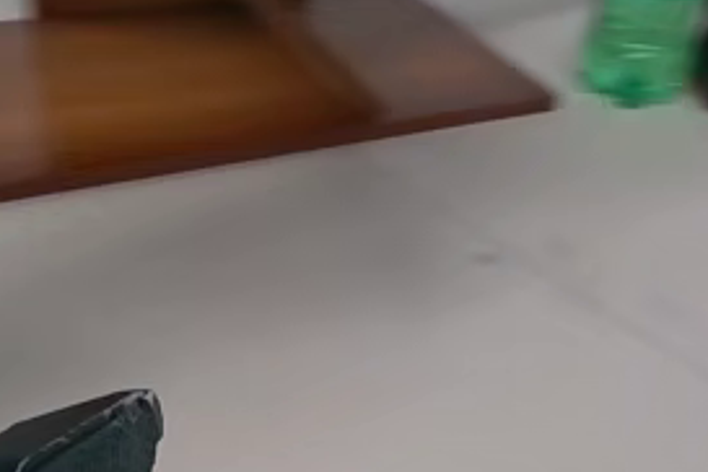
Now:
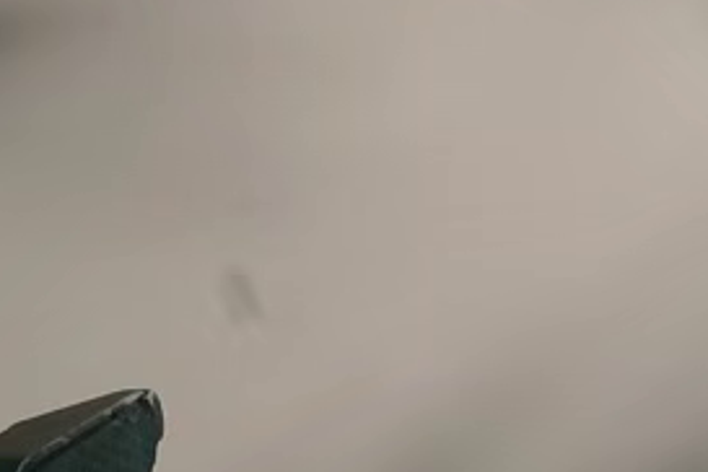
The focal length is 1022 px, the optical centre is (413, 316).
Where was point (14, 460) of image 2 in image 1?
on the gripper
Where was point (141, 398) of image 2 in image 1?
on the gripper
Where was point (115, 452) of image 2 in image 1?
on the gripper
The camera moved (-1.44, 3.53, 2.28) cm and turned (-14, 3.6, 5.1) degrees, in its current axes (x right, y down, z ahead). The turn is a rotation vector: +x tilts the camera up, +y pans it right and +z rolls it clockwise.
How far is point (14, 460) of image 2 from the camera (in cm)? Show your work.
Same point in image 1: it moves with the camera, so can't triangulate
Depth ≈ 7.7 cm
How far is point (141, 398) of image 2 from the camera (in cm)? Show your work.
Same point in image 1: it moves with the camera, so can't triangulate
Depth ≈ 9.9 cm
